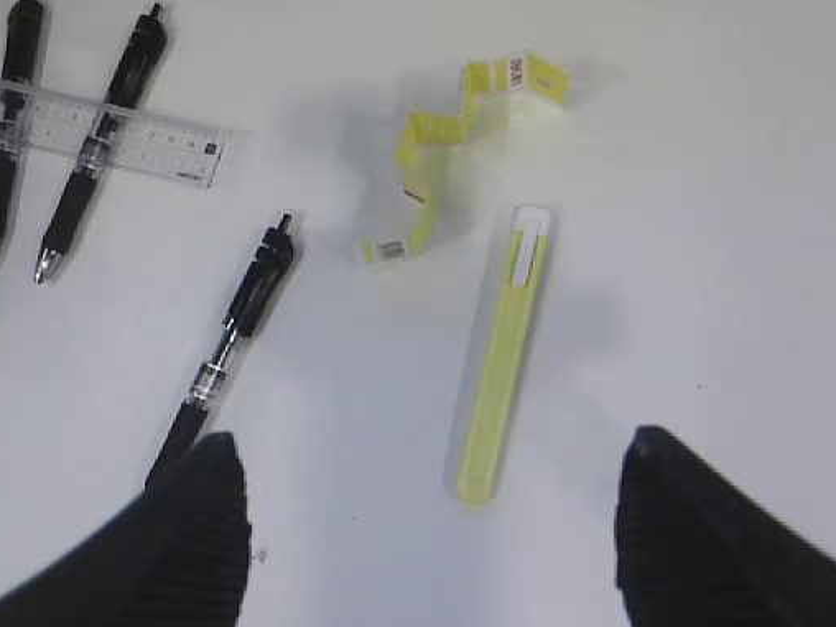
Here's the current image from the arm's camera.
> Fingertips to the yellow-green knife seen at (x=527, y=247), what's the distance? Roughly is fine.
23 centimetres.
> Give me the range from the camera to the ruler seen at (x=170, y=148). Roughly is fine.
Depth: 38 centimetres.
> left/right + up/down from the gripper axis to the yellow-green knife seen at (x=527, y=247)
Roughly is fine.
It's 5 centimetres to the right and 6 centimetres down.
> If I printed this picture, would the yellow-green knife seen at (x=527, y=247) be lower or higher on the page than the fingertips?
The yellow-green knife seen at (x=527, y=247) is higher in the picture.
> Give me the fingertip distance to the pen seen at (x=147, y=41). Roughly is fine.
I estimate 34 centimetres.
